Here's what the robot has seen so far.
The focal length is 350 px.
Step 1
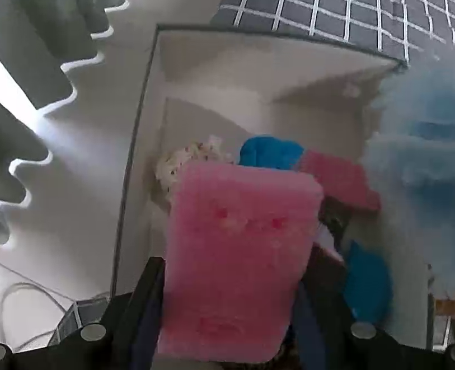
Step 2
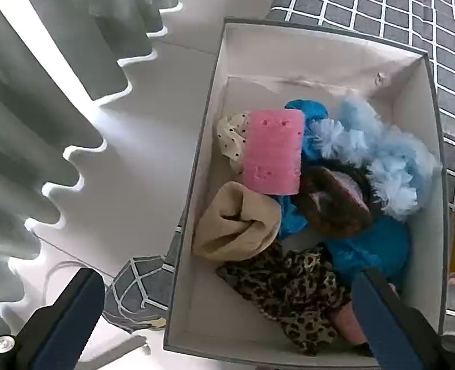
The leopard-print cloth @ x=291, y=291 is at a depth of 267 millimeters.
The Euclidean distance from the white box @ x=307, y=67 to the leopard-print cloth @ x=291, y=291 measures 224 millimeters.
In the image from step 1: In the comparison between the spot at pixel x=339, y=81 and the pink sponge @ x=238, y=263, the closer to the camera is the pink sponge @ x=238, y=263.
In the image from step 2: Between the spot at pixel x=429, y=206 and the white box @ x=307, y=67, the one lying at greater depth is the white box @ x=307, y=67.
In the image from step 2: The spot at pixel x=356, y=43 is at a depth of 290 millimeters.
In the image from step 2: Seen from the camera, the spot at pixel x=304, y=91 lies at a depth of 365 millimeters.
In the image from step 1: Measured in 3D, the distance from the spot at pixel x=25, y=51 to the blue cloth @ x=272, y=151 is 730 millimeters.
